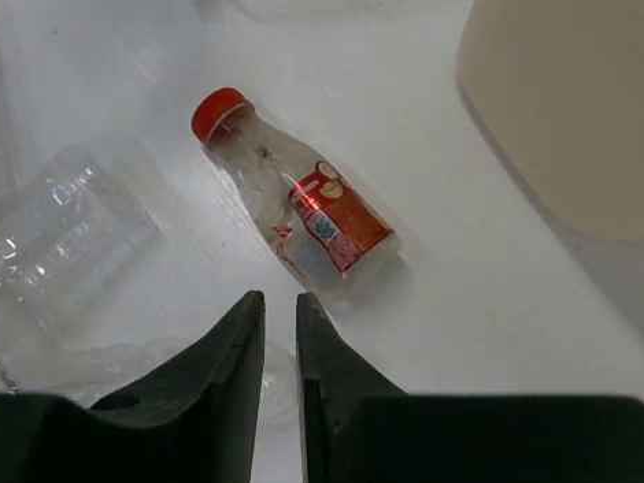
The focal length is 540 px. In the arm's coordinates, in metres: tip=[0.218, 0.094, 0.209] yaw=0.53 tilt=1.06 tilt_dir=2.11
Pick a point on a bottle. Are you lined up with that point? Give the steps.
Bottle: pixel (313, 219)
Spot straight below the gripper: (296, 324)
Offset right in the image ≈ 0.010 m
Offset up in the image ≈ 0.057 m
Image right, in the arm's axes = (cos(yaw), sin(yaw)) = (cos(0.53), sin(0.53)) = (0.863, 0.506)
Image up, in the arm's axes = (-sin(yaw), cos(yaw)) = (-0.506, 0.863)
Move = offset right · image right + offset up · image up = 0.010 · (0.863, 0.506) + 0.057 · (-0.506, 0.863) = (-0.020, 0.054) m
Goal = tip + move = (0.218, 0.094) + (-0.020, 0.054) = (0.198, 0.148) m
Distance to move = √((-0.020)² + 0.054²) = 0.058 m
Lined up (within 0.02 m)? 0.058 ≥ 0.02, so no
